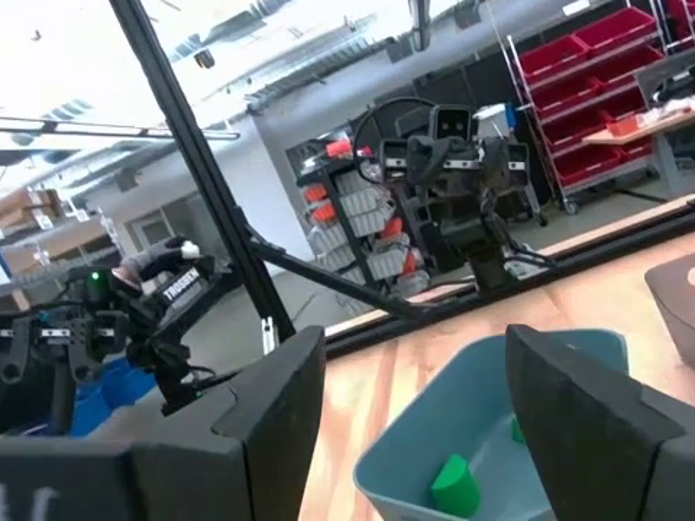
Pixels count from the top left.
Of pixel (371, 394) and pixel (394, 453), the more remote from the camera is pixel (371, 394).
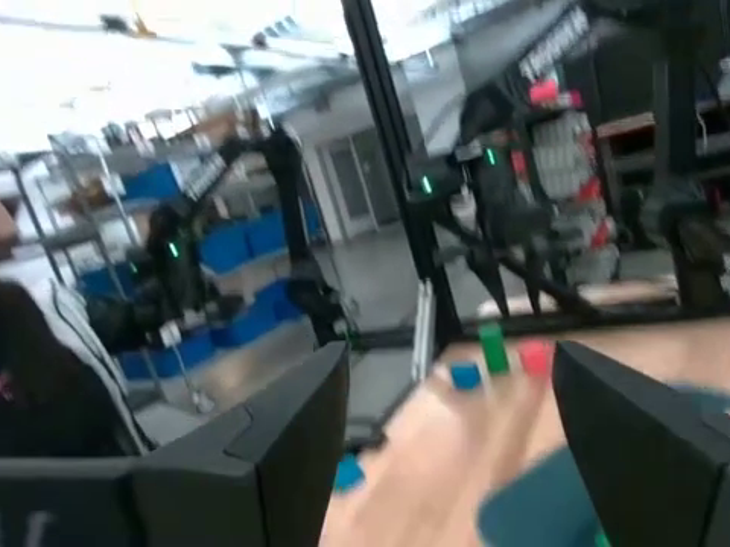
Of pixel (198, 371) and pixel (11, 187), the more remote from the camera is pixel (198, 371).
